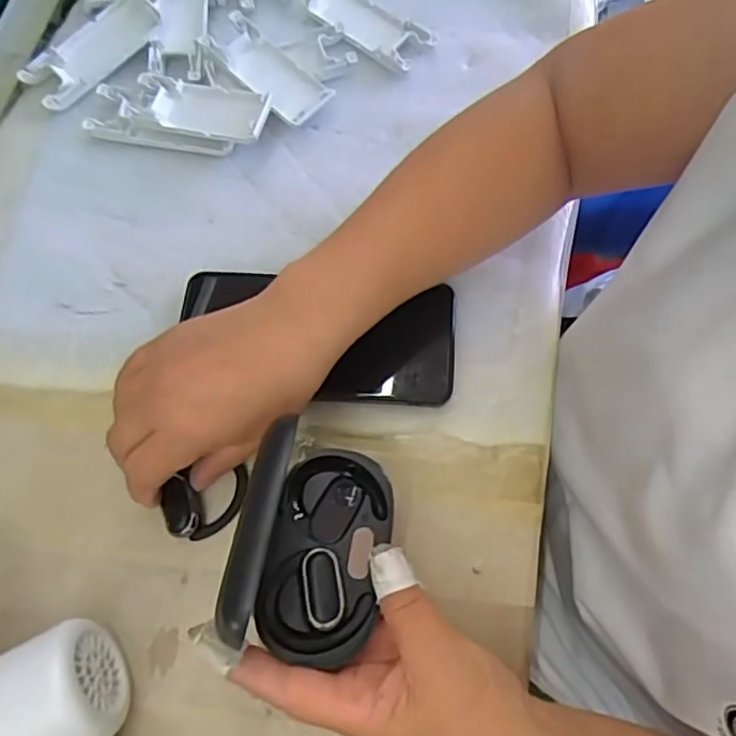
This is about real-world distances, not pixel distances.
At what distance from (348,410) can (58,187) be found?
25.3cm

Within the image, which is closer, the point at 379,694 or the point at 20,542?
the point at 379,694

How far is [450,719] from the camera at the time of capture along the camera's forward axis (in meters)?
0.262

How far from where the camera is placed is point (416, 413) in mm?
373

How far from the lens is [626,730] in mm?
299

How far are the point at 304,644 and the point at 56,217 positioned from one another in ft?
1.052

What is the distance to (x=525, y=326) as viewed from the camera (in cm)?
39.0

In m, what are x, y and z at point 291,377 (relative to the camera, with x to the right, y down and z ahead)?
(-0.036, 0.003, 0.314)

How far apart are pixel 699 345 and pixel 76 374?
349mm

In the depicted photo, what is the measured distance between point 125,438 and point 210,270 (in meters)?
0.127

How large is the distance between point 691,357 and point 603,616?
7.06 inches

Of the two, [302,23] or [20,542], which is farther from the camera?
[302,23]

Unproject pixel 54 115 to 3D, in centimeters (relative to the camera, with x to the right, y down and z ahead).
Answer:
(-21.7, -17.9, 45.3)

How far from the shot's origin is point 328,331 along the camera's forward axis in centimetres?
31.3

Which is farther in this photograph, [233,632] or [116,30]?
[116,30]

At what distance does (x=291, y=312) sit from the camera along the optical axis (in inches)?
12.27

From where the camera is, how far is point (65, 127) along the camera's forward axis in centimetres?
44.9

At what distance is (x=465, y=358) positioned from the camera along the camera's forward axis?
37.9cm

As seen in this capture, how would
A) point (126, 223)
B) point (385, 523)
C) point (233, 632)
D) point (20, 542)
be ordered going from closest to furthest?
point (233, 632) < point (385, 523) < point (20, 542) < point (126, 223)

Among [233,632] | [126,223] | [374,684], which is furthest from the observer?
[126,223]

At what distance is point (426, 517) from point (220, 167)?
272 mm

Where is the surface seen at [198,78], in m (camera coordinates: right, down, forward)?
(-0.120, -0.210, 0.453)

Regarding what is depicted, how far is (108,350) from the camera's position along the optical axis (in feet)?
1.324
